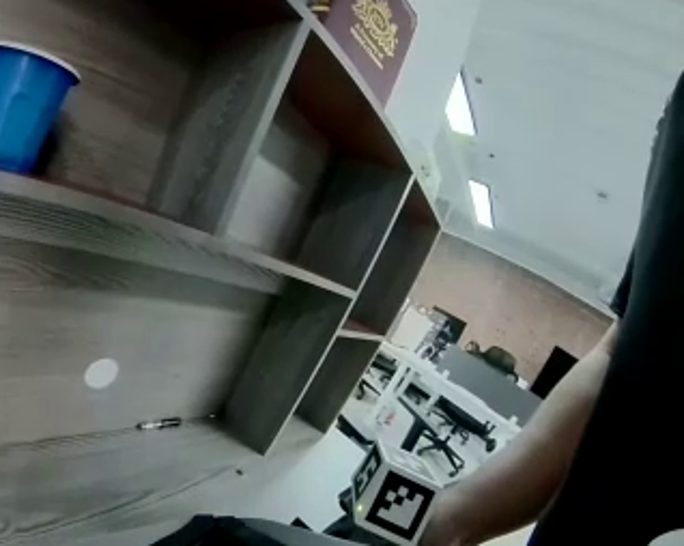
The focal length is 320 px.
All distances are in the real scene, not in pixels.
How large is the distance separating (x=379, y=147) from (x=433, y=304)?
5233 mm

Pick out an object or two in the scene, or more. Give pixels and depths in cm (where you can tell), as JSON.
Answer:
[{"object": "blue cup", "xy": [22, 104], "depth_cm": 13.6}, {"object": "dark book", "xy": [360, 7]}]

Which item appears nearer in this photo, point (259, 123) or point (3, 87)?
point (3, 87)

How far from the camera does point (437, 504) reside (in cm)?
26.8

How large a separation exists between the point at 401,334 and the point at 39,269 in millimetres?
2881

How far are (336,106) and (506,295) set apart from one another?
5.333 m

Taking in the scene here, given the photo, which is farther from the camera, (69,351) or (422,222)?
(422,222)

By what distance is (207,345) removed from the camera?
490 millimetres

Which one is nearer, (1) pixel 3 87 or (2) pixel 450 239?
(1) pixel 3 87

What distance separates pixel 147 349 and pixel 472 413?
2.601 meters

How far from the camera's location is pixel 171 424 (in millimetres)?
463

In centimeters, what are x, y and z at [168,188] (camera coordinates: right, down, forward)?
(-17.0, -9.7, 30.9)

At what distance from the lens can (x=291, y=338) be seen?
1.879 ft

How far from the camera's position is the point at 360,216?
0.572 m

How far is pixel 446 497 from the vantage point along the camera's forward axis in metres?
0.300

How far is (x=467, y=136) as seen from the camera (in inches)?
140.03

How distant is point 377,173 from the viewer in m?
0.574

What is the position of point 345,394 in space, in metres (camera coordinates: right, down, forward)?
(0.019, 0.289, 0.774)
